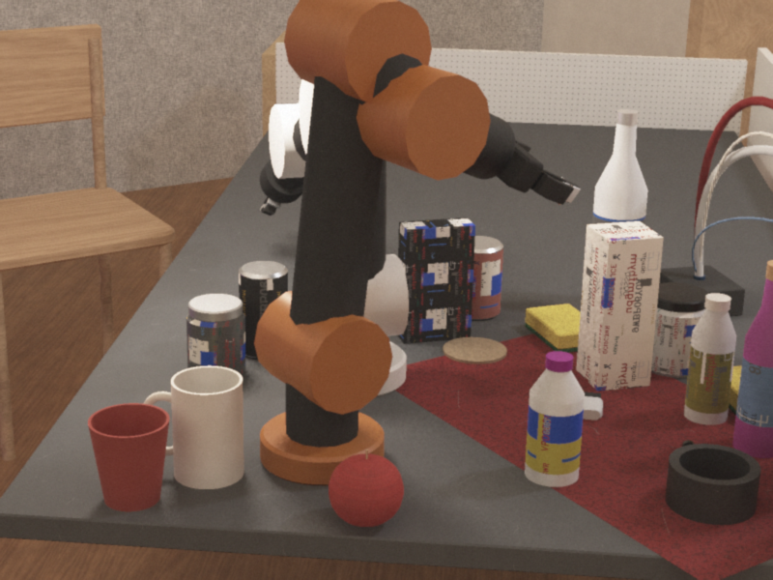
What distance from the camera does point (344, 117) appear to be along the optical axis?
1468 mm

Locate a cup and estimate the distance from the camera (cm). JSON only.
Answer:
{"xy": [129, 455], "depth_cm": 146.8}

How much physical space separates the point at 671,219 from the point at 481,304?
25.75 inches

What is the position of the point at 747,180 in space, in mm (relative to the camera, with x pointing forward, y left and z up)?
(2821, -725, 220)

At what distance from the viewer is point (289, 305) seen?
1577 millimetres

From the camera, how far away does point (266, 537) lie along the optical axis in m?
1.47

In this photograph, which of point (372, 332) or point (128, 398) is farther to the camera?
point (128, 398)

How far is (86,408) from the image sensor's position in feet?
5.72

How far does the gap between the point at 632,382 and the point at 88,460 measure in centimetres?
70.3

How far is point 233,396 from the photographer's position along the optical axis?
5.022 ft

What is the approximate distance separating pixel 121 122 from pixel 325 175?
3561 millimetres

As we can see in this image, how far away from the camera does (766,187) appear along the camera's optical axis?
9.108ft

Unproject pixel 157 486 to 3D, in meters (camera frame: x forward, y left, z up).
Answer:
(1.508, 0.246, -0.211)

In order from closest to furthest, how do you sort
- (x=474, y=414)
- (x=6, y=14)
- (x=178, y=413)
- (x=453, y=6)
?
(x=178, y=413) → (x=474, y=414) → (x=6, y=14) → (x=453, y=6)

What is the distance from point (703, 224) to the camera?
6.854 ft

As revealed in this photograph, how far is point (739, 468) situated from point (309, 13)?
682mm

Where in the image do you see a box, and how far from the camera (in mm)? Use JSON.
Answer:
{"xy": [438, 277], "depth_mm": 1943}

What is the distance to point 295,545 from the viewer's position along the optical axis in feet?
4.83

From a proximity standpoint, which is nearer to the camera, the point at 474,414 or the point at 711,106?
the point at 474,414
